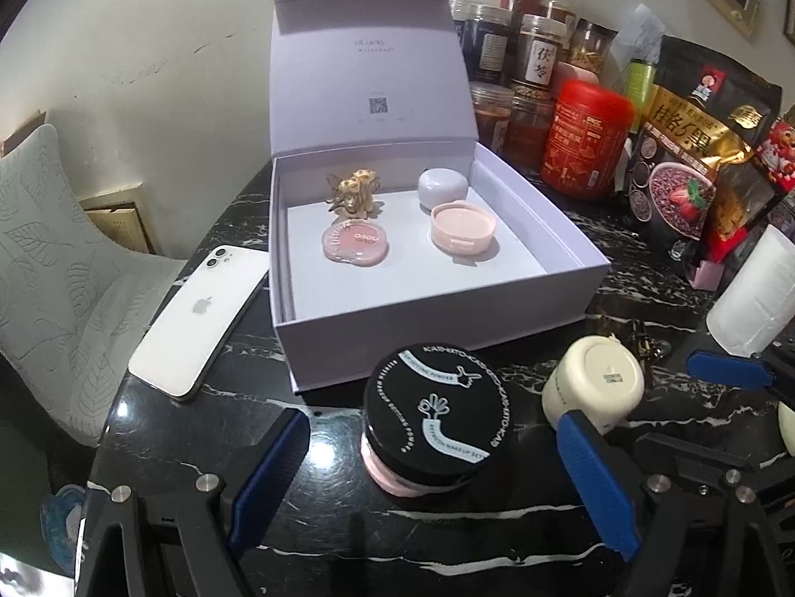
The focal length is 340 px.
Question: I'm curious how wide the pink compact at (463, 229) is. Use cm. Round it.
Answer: 6

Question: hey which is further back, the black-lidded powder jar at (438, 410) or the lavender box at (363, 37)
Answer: lavender box

